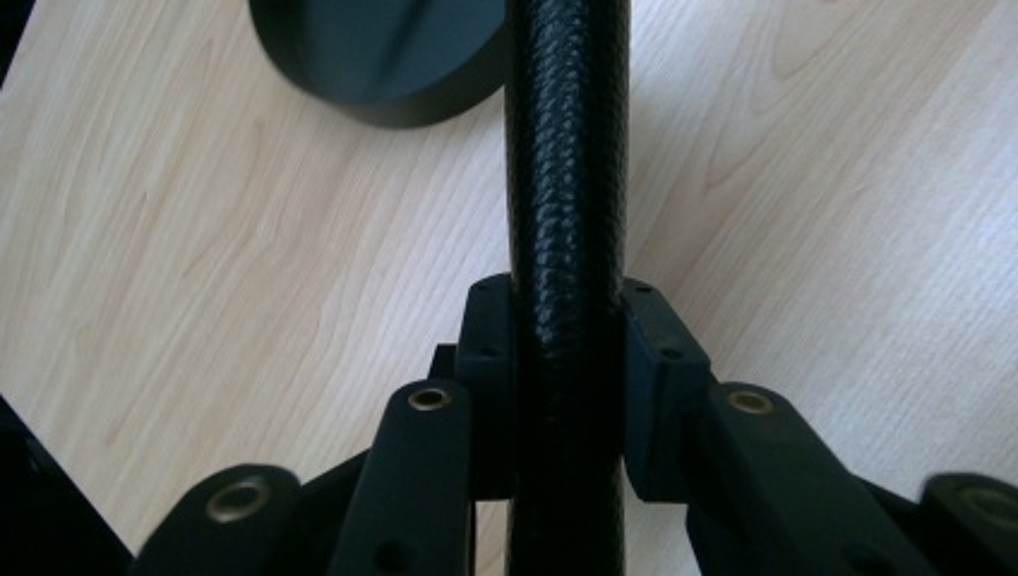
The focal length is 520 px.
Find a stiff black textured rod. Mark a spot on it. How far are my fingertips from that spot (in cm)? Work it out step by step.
Where the fingertips would meet: at (553, 322), depth ≈ 11.4 cm
Stiff black textured rod: at (567, 181), depth ≈ 8.8 cm
Ahead = object depth − fingertip depth = 8.8 − 11.4 = -2.6 cm
Right of the fingertips ≈ 0.0 cm
Down from the fingertips ≈ -2.5 cm
Straight-line distance = √(ahead² + right² + down²) = √((-2.6)² + 0.0² + (-2.5)²) = 3.6 cm
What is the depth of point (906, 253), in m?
0.174
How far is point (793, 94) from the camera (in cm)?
18.9
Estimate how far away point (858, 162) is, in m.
0.181
